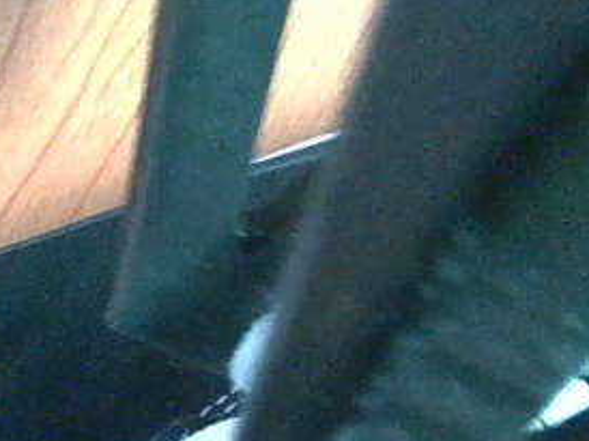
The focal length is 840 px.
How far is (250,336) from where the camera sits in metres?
0.088

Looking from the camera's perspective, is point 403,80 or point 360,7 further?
point 360,7

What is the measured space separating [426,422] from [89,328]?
11.1cm

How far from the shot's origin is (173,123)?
2.92 inches

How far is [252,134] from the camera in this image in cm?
7.8

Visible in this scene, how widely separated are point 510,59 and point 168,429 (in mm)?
120

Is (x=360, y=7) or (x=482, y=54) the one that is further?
(x=360, y=7)

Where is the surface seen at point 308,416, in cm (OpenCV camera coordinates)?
(0.1, 0.9, 4.1)

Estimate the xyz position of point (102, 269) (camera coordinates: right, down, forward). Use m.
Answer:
(-0.034, 0.009, 0.145)

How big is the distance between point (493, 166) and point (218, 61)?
4.7 cm

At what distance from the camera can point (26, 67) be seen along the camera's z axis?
0.179 metres

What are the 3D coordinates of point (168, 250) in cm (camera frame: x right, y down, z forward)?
(-1.2, 0.3, 8.0)

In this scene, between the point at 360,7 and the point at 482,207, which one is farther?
the point at 360,7

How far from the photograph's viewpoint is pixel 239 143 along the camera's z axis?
3.05 inches

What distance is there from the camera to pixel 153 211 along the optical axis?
0.077m

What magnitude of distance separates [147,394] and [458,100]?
0.120 metres

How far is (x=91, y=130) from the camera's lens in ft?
0.588

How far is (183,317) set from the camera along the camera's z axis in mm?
84

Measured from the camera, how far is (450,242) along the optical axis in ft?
0.109
